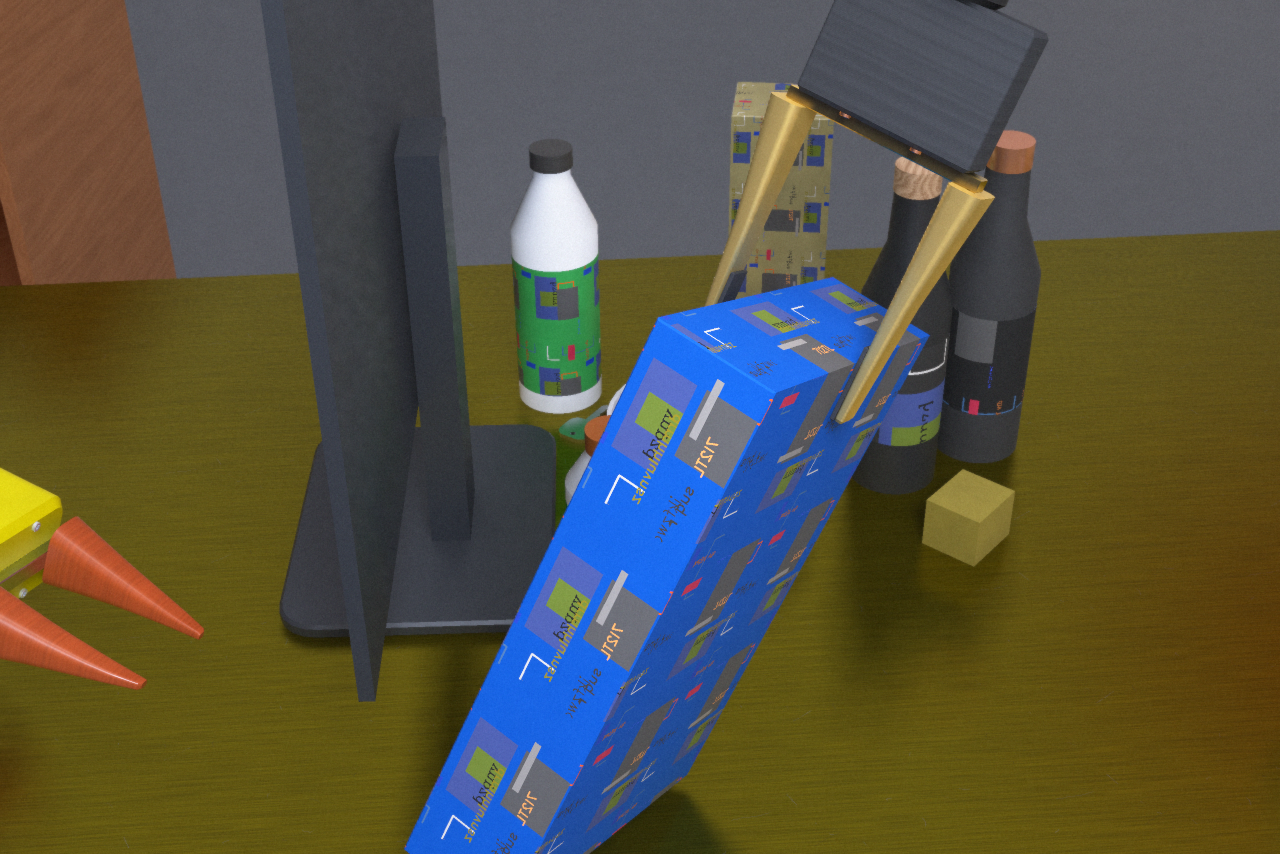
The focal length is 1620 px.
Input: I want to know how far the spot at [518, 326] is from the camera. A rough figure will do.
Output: 118 cm
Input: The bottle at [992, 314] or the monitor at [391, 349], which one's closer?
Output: the monitor
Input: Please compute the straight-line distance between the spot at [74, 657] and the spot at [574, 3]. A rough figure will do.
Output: 360 cm
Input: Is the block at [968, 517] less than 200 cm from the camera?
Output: yes
